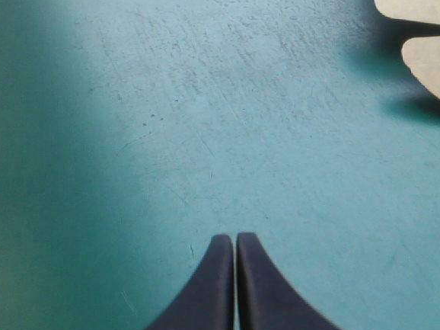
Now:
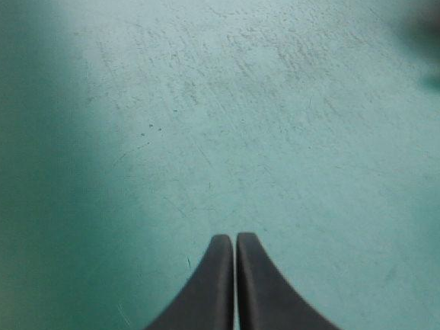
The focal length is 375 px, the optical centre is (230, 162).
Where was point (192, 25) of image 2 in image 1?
[193, 14]
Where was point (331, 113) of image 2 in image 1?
[332, 102]
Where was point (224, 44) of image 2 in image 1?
[225, 33]
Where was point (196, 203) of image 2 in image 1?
[198, 192]
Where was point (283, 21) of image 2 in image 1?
[284, 9]
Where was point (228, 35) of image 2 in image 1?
[229, 23]
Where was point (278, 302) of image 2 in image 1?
on the gripper
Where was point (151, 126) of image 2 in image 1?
[152, 116]
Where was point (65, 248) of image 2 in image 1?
[70, 236]
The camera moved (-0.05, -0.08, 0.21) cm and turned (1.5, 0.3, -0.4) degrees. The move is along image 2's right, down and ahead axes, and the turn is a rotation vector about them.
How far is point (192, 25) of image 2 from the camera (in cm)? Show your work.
Same point in image 1: (193, 14)
Lens distortion: small
Without the rotation = (193, 14) rotated by (-1.5, -0.3, 0.4) degrees = (192, 25)
Parallax in x = 192 - 192 = 0 px, too small to triangulate
Depth: about 46.5 cm
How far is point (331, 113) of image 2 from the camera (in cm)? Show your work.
Same point in image 1: (332, 102)
Lens distortion: small
Without the rotation = (332, 102) rotated by (-1.5, -0.3, 0.4) degrees = (330, 113)
Parallax in x = 330 - 331 = -1 px, too small to triangulate
Depth: about 37.3 cm
